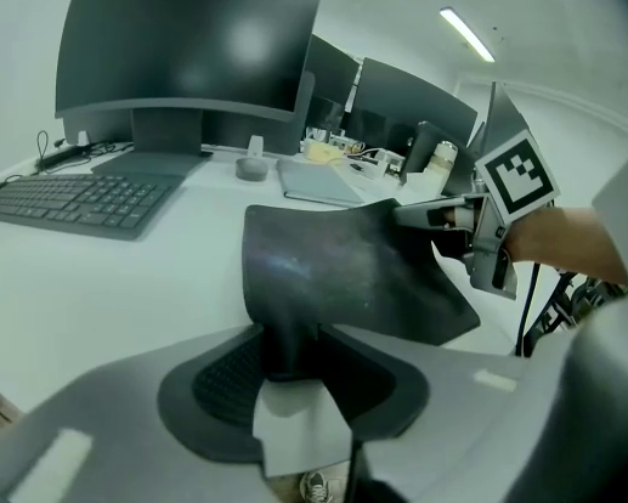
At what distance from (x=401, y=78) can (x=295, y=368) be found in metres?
0.99

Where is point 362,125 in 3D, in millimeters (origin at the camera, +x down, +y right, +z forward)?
(-539, 226, 685)

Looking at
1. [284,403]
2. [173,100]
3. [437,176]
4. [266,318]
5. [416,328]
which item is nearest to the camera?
[284,403]

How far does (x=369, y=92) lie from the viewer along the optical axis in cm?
59.9

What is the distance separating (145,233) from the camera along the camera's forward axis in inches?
5.35

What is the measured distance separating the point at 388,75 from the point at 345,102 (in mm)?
235

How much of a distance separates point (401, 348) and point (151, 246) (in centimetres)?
20.0

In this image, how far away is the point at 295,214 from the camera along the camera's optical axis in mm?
230

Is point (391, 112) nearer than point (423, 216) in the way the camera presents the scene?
No

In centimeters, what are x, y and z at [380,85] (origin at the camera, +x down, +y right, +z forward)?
(-67.9, 30.4, 57.7)

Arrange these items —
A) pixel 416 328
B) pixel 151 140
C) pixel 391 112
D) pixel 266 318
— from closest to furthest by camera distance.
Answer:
pixel 266 318 → pixel 416 328 → pixel 151 140 → pixel 391 112

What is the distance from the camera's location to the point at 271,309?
0.399ft

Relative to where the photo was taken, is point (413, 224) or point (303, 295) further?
point (413, 224)

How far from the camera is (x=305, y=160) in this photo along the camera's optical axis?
1.794 feet

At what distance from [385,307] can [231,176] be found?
31.9 cm

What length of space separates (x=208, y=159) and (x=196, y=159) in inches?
1.83

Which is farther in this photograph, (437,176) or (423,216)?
(437,176)

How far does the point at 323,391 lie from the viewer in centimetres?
9.6

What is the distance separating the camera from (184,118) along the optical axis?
259 millimetres

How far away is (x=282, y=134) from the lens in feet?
1.45

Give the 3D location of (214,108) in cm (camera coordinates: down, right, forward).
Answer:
(-23.6, -16.0, 22.1)

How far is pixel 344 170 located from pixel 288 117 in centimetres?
32.7

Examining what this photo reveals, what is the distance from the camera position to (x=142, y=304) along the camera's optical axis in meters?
0.09
